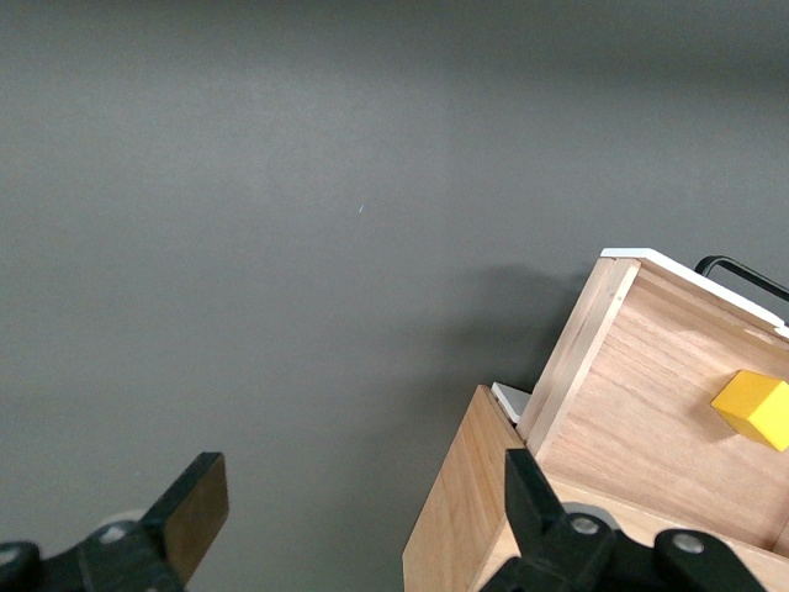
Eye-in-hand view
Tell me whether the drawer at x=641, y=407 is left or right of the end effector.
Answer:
right
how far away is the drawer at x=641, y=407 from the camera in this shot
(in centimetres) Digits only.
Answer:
48.2
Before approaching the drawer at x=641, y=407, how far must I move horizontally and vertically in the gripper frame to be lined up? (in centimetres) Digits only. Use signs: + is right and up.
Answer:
25.7, -7.3
